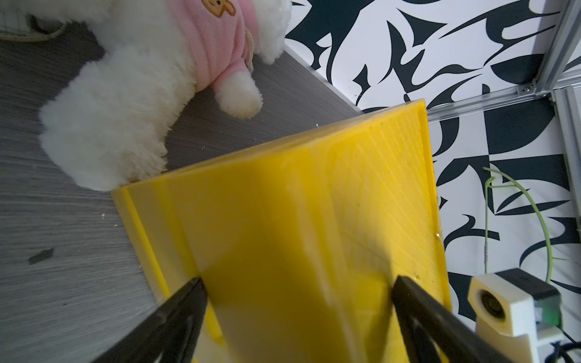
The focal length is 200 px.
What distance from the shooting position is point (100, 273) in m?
0.177

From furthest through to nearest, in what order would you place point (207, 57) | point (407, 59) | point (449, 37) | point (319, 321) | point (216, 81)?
point (407, 59) → point (449, 37) → point (216, 81) → point (207, 57) → point (319, 321)

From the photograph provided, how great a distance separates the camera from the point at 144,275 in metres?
0.200

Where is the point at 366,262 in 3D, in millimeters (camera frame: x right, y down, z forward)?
(26, 30, 76)

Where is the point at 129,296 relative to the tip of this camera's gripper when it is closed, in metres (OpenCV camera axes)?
(-0.156, 0.057, 0.095)

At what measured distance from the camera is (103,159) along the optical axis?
133 mm

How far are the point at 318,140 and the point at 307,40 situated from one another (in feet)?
1.442

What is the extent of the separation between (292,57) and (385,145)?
375mm

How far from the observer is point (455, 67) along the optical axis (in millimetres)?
507

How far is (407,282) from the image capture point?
8.6cm

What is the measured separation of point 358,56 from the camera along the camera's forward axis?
470mm

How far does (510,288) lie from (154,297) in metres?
0.306

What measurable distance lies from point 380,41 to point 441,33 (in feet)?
0.392

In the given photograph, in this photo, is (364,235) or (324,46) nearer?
(364,235)

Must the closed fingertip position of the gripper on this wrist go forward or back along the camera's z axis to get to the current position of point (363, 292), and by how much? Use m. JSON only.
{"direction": "back", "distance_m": 0.023}

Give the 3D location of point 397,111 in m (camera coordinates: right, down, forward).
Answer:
(0.059, -0.035, 0.119)

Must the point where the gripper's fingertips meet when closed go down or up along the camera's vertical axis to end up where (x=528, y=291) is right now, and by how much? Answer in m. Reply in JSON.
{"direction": "down", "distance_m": 0.026}

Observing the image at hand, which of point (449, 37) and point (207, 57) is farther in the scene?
point (449, 37)

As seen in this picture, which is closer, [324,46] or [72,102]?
[72,102]

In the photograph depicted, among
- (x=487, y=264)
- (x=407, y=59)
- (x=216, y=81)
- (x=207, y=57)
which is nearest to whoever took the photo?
(x=207, y=57)

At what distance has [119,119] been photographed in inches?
5.34

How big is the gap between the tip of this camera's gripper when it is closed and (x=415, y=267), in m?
0.077

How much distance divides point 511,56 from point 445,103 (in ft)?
0.657

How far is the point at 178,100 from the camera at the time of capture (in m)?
0.167

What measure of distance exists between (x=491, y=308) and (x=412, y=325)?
0.463ft

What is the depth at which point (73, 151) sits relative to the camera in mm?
125

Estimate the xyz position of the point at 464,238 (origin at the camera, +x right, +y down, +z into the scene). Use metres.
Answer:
(0.511, 0.183, 0.617)
